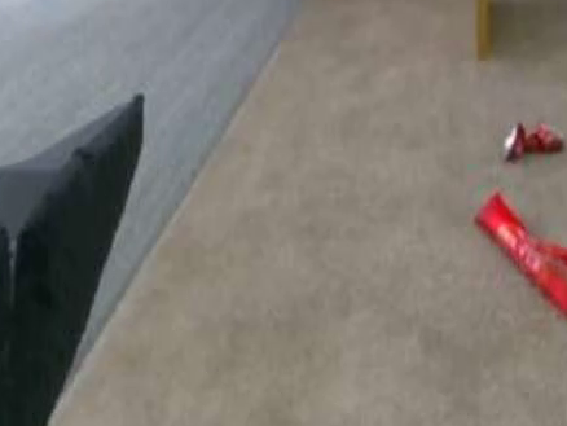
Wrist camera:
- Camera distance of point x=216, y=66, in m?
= 1.679
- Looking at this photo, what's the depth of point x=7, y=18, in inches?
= 92.4
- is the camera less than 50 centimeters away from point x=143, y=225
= No
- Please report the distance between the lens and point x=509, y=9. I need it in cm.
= 165.1
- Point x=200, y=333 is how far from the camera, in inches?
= 35.9
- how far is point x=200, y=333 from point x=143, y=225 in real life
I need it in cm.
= 29.5
